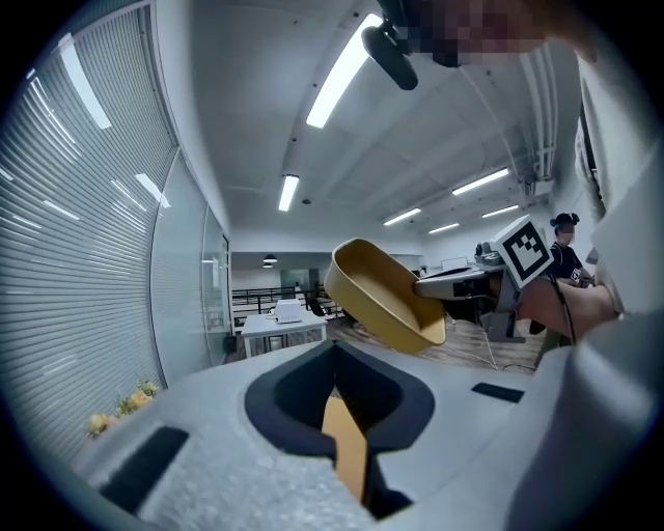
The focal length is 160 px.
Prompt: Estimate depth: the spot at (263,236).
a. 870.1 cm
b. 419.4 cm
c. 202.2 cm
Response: b

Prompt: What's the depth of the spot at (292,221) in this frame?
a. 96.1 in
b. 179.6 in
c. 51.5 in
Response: b

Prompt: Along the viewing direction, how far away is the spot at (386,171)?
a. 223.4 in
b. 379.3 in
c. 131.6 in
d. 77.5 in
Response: c

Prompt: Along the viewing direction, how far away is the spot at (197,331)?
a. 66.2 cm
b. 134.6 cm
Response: b

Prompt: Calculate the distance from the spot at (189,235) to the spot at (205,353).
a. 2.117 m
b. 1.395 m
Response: b

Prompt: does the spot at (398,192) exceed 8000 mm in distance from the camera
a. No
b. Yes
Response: a

